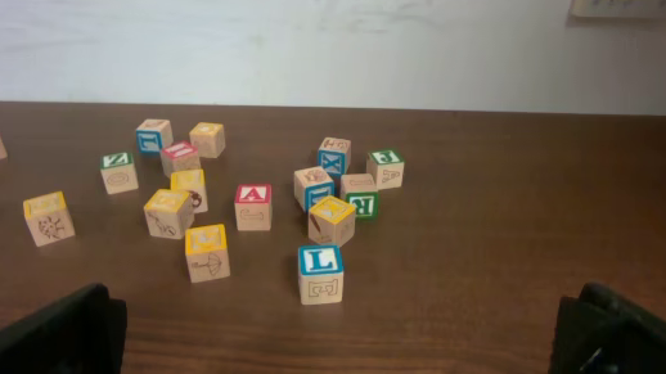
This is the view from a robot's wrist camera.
To grab the yellow block at (206,239), do I steer left or right?
left
Question for the scene: gripper goes 9.9cm ahead in its facing direction — is the yellow block at (206,239) still beyond it?
yes
